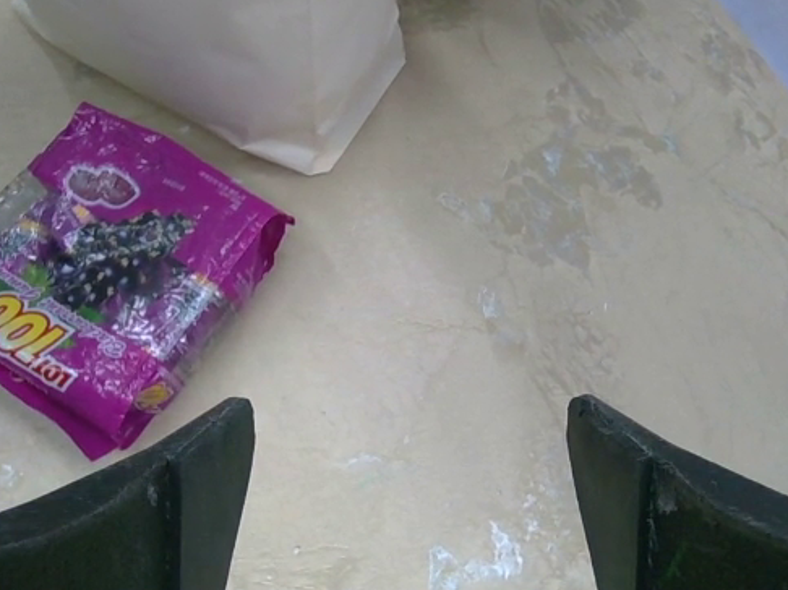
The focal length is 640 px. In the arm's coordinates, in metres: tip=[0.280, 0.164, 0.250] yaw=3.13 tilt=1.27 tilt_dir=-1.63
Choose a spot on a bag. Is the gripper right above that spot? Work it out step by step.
Bag: at (88, 290)
Where the gripper would land: (353, 515)
Offset right in the image ≈ -0.147 m
Offset up in the image ≈ 0.108 m
Image right, in the arm's axes = (cos(yaw), sin(yaw)) = (cos(3.13), sin(3.13)) = (-1.000, 0.012)
Image up, in the arm's axes = (-sin(yaw), cos(yaw)) = (-0.012, -1.000)
Move = offset right × image right + offset up × image up = -0.147 × (-1.000, 0.012) + 0.108 × (-0.012, -1.000) = (0.146, -0.110) m
Target = tip + move = (0.280, 0.164) + (0.146, -0.110) = (0.426, 0.054) m
Distance to move = √(0.146² + (-0.110)²) = 0.183 m
Lined up (within 0.02 m)? 0.183 ≥ 0.02, so no
